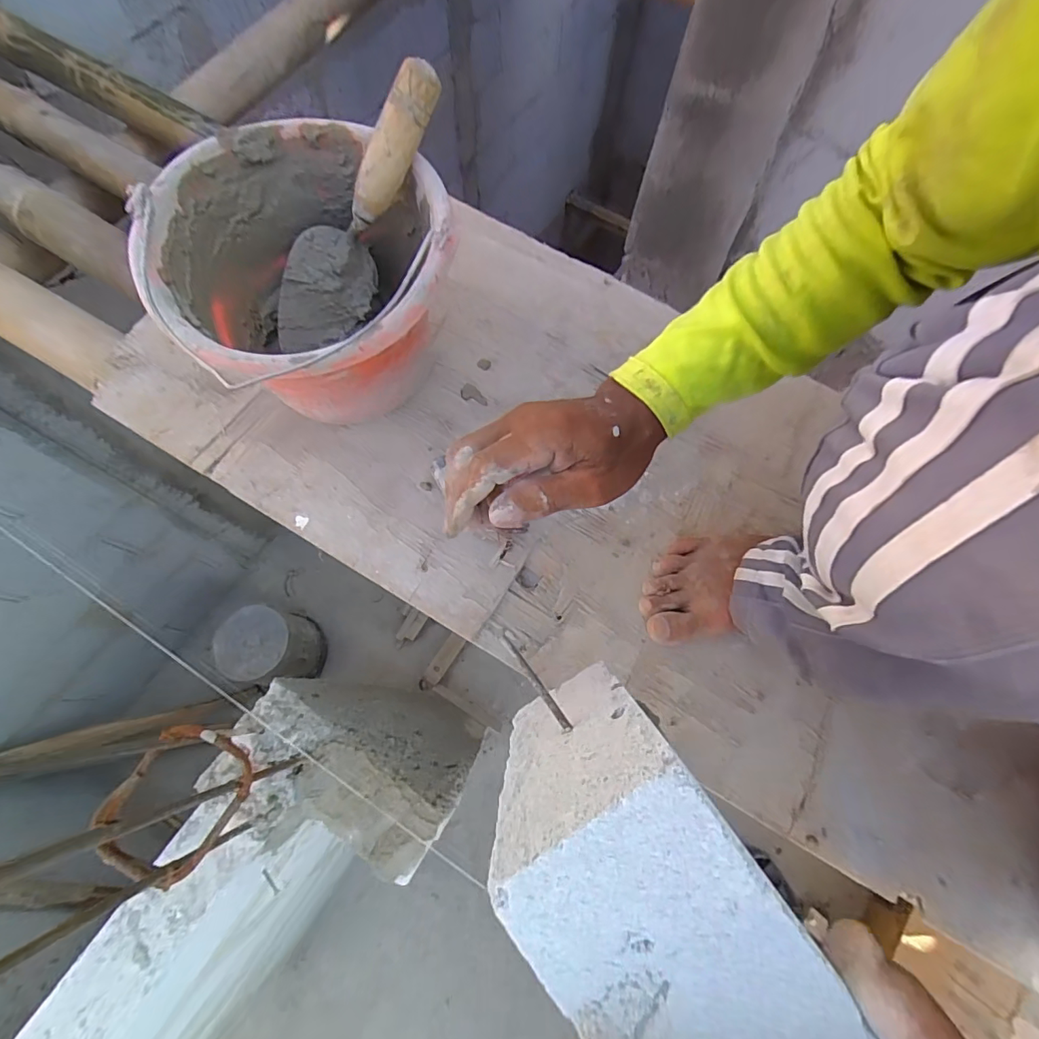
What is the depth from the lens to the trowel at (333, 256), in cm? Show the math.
Edges: (407, 58), (314, 351)
Physical size across the view ≈ 27.0 cm
Size in pixels = sqrt((407 - 314)^2 + (351 - 58)^2) = 307 px
Focal length ≈ 500 px
Depth = focal length * physical size / size in pixels = 500 * 27.0 / 307 = 44.0 cm
